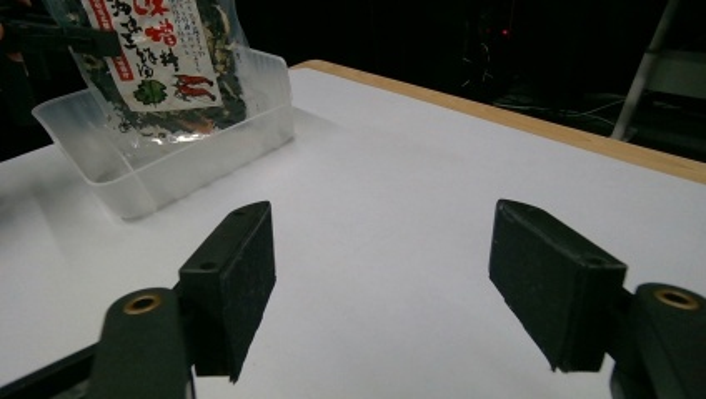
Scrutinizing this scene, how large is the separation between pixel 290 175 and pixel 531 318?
12.68 inches

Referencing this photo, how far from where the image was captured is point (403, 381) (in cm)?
20.7

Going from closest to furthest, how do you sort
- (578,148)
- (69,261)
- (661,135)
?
(69,261)
(578,148)
(661,135)

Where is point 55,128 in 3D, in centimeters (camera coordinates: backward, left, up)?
(-36.1, 29.8, 7.1)

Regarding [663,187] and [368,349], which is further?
[663,187]

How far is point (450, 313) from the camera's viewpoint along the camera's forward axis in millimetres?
238

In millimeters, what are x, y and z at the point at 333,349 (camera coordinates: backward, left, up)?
(-226, 12, -94)

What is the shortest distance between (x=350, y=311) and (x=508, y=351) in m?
0.100

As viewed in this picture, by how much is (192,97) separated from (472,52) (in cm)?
158.9

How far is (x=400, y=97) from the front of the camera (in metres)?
0.509

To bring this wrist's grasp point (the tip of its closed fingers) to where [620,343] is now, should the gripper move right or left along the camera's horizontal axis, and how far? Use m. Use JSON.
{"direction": "right", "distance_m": 0.040}

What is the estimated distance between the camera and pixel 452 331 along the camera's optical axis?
0.747 feet

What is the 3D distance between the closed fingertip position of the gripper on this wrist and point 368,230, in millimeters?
196

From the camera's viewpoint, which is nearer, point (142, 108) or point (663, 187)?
point (663, 187)

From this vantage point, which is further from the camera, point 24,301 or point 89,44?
point 89,44

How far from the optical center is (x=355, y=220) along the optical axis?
1.045 feet

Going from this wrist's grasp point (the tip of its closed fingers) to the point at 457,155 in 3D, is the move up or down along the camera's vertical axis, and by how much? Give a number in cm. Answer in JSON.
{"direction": "up", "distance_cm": 5.3}

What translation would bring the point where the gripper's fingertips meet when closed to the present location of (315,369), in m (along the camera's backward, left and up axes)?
(-0.104, 0.031, -0.096)

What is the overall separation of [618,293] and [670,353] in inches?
0.70

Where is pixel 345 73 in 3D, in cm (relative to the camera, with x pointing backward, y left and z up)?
(-63.7, 1.2, 22.1)

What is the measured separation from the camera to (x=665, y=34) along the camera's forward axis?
3.990ft

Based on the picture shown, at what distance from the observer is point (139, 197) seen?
339 mm

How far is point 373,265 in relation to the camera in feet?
0.905

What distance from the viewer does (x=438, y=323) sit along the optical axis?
233 millimetres

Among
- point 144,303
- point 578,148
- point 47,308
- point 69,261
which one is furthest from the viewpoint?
point 578,148

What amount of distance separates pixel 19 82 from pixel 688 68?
1.762 metres

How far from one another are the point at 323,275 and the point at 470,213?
5.36 inches
